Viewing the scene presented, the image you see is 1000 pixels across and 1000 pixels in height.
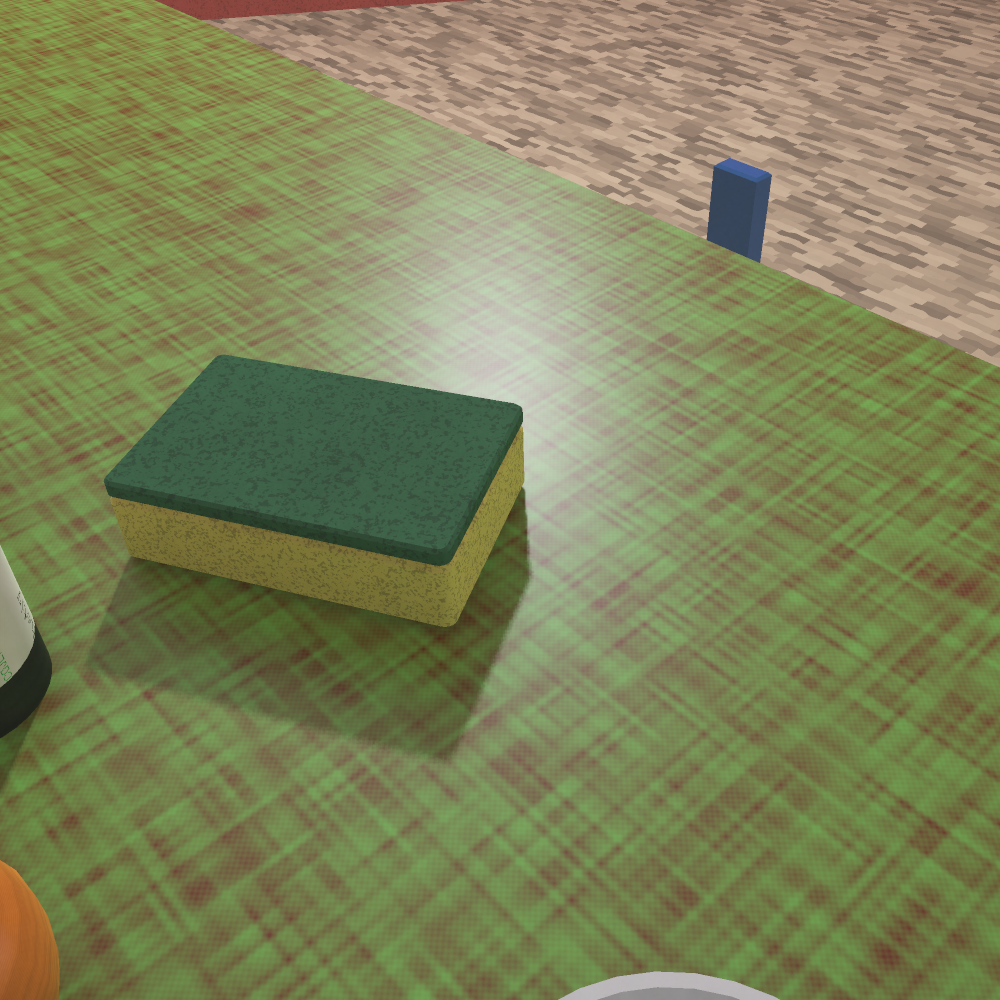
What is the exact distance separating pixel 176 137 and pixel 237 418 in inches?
11.68

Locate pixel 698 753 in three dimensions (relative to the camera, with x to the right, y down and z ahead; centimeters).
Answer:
(4.8, 6.2, 27.0)

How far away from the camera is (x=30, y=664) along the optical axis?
0.282 m

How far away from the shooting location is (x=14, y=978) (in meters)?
0.192

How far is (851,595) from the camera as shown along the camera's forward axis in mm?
307

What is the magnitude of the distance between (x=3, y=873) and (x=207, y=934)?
5.0 cm

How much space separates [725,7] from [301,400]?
2.714 metres

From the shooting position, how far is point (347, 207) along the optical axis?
1.631 ft

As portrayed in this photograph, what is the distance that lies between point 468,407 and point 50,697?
0.458 ft

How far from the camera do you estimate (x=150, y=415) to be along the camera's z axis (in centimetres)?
38.3

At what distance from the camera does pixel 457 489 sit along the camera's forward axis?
30.1cm

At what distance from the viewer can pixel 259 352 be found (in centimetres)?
41.0

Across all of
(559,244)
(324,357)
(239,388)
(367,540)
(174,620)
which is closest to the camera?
(367,540)

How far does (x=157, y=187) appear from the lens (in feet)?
1.704

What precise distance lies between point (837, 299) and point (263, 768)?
28.1 cm

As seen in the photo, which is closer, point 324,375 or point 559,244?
point 324,375

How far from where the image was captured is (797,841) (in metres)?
0.251

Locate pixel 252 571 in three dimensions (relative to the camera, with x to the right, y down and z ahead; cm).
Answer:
(-7.0, 2.0, 31.2)

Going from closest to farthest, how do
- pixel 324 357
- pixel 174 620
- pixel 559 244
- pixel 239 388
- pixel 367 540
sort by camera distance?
pixel 367 540
pixel 174 620
pixel 239 388
pixel 324 357
pixel 559 244

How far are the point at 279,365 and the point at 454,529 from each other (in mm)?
97

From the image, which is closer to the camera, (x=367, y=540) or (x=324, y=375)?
(x=367, y=540)

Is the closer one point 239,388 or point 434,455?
point 434,455

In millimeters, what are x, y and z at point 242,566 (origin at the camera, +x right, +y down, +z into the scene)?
(-73, 19, 312)
